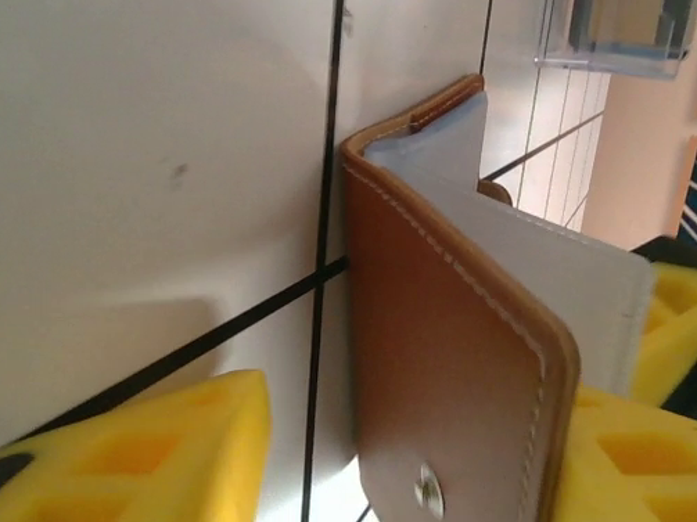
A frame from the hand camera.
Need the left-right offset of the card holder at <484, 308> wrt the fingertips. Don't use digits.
Right by thirteen millimetres
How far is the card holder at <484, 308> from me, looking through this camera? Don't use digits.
Seventy-seven millimetres
